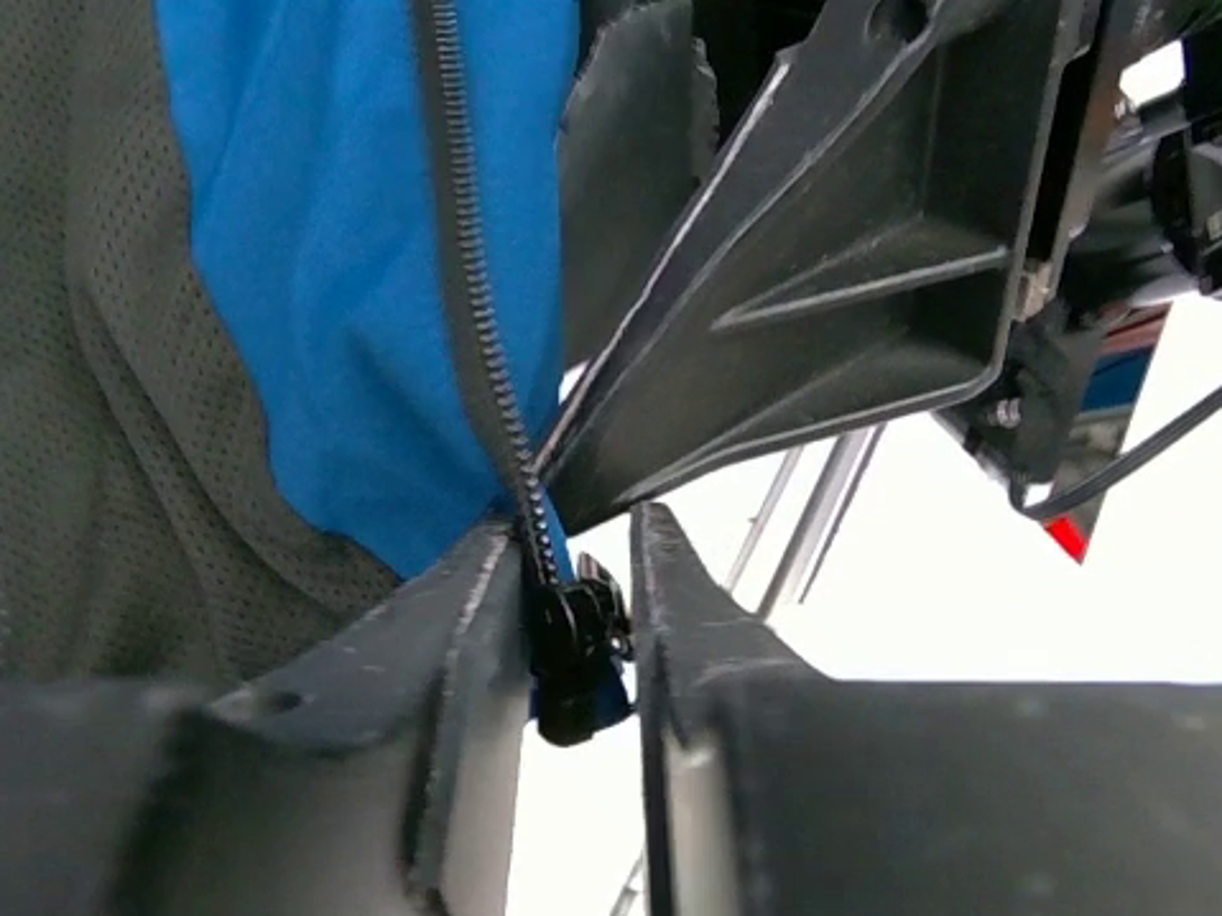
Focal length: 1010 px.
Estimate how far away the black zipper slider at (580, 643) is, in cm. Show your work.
Physical size ≈ 2.0 cm
Opposite edges: (574, 584), (590, 736)
Size in pixels = √((590 − 574)² + (736 − 584)²) = 153 px
Depth = focal length × physical size ÷ size in pixels = 1010 × 2.0 ÷ 153 = 13.2 cm
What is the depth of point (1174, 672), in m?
0.423
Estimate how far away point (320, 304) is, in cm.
17.6
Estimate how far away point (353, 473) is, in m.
0.176
